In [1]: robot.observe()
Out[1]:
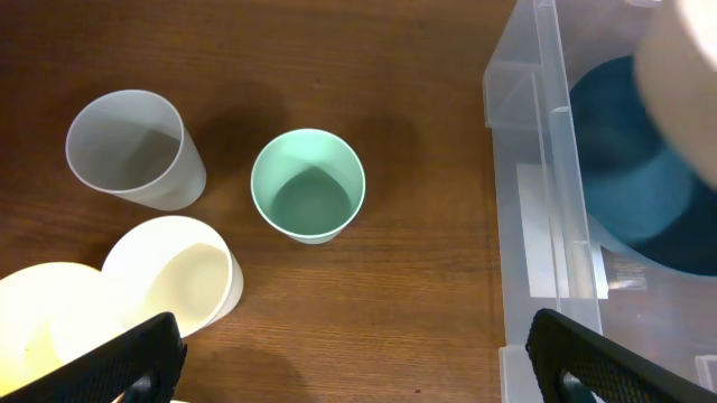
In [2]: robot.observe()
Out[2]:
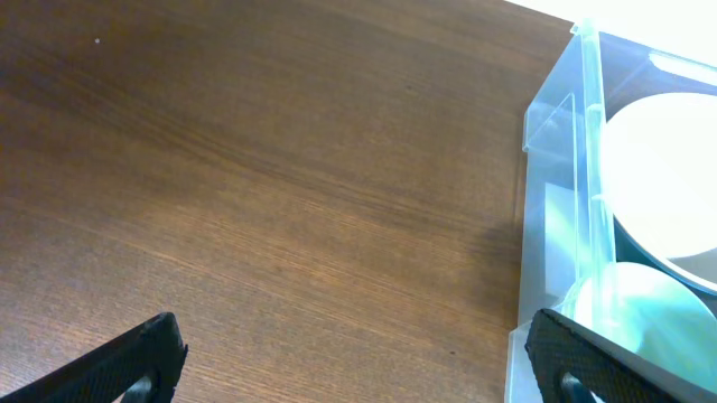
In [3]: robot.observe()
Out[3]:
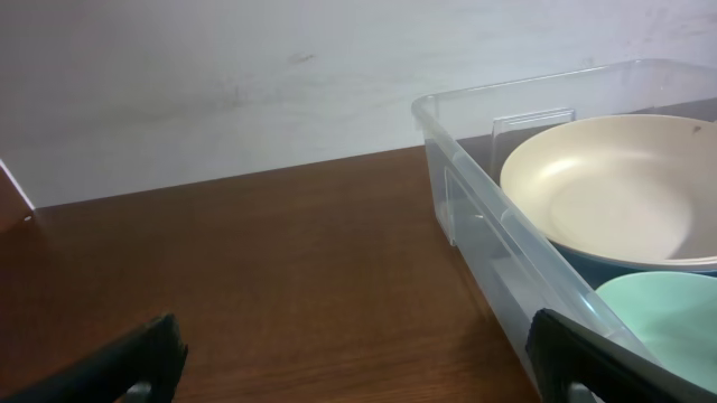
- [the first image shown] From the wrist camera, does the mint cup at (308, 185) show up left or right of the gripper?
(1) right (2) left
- 2
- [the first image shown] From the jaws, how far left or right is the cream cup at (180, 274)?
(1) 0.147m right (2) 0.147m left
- 2
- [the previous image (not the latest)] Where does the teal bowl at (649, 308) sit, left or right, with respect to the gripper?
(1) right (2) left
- 1
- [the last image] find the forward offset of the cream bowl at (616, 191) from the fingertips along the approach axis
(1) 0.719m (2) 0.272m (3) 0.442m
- 2
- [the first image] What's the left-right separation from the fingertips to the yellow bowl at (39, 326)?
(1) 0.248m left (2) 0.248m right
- 1
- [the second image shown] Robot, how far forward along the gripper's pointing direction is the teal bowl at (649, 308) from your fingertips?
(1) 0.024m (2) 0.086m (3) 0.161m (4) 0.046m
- 3
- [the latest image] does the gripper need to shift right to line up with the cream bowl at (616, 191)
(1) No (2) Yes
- 2
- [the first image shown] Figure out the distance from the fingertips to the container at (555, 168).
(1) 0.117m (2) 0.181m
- 2
